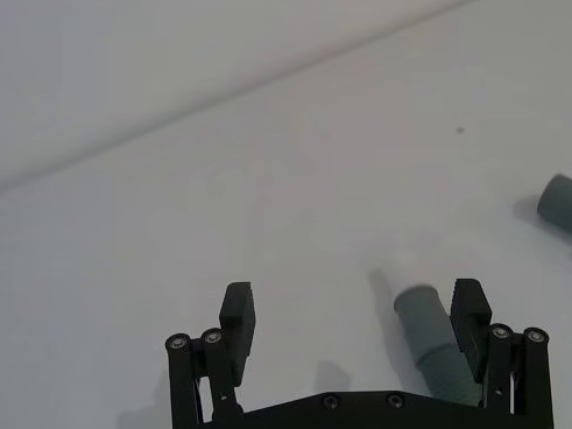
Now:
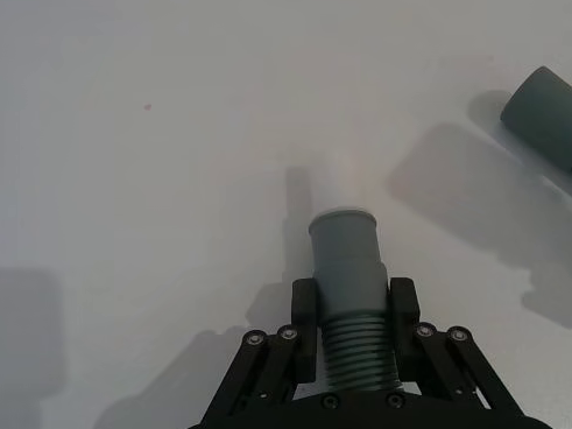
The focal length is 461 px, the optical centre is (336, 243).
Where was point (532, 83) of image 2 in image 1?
[553, 185]
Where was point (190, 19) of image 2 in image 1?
[315, 184]
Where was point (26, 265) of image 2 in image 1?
hidden
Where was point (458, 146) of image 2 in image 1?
[509, 236]
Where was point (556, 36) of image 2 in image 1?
[570, 150]
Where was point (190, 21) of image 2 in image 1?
[316, 186]
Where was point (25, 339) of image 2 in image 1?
[247, 386]
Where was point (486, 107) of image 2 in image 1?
[525, 207]
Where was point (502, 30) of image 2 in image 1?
[527, 153]
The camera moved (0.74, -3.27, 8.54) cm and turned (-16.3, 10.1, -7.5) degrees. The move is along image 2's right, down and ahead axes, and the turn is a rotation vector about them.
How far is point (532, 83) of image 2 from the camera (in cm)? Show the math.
Match in image 1: (553, 185)
Lens distortion: small
With the camera's turn undone = (553, 185) rotated by (16.3, -10.1, 7.5) degrees = (486, 77)
Shift in x = 486 - 532 = -46 px
Pixels from centre = 486 - 336 = 150 px
Depth = (focal length * move right - pixels from centre * move ahead) / shift = (461 * 0.74 - 150 * 8.54) / (-46) = (341.14 - 1281) / (-46) = -939.86 / (-46) = 20.4 cm
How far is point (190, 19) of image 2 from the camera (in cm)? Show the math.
Match in image 1: (315, 184)
Lens distortion: small
With the camera's turn undone = (315, 184) rotated by (16.3, -10.1, 7.5) degrees = (244, 30)
Shift in x = 244 - 190 = 54 px
Pixels from centre = 244 - 336 = -92 px
Depth = (focal length * move right - pixels from centre * move ahead) / shift = (461 * 0.74 - (-92) * 8.54) / 54 = (341.14 - (-785.68)) / 54 = 1126.82 / 54 = 20.9 cm
